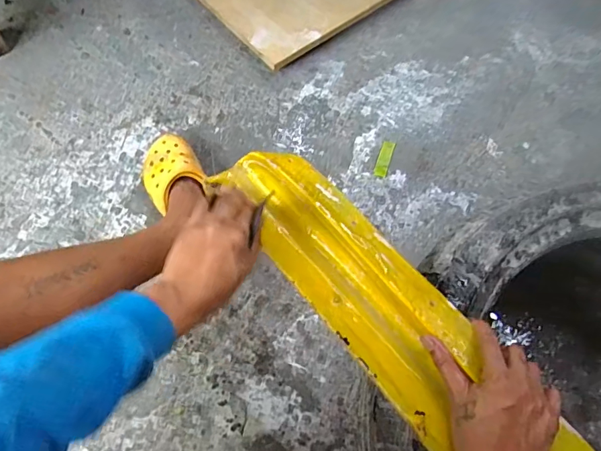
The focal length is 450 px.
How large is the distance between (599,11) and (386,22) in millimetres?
508

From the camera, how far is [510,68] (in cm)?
103.7

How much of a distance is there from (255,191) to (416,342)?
25.9 cm

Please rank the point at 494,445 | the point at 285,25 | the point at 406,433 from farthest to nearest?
the point at 285,25
the point at 406,433
the point at 494,445

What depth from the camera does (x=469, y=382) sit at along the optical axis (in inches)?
17.25

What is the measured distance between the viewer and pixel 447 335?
0.463 meters

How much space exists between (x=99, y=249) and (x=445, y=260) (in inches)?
17.32

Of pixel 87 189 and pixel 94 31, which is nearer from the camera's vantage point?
pixel 87 189

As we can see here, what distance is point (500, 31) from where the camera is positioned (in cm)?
107.5

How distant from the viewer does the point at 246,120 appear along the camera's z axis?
3.053 feet

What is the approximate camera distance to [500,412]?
40.2 cm

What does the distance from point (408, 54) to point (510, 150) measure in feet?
1.066

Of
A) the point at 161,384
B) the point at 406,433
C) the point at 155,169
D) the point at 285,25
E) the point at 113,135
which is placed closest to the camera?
the point at 406,433

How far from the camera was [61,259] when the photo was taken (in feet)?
1.770

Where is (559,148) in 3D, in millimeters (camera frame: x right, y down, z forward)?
(534, -158, 922)

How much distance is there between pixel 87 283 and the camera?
535 mm

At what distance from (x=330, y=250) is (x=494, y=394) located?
220 mm

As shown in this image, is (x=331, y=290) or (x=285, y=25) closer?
(x=331, y=290)

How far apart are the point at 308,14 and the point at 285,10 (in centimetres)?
5.3

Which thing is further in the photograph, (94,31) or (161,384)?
(94,31)

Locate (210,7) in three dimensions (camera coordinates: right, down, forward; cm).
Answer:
(-20.9, -50.4, 103.7)

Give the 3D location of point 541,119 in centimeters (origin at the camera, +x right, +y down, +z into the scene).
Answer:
(52.2, -23.0, 96.8)

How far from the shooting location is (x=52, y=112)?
3.014ft
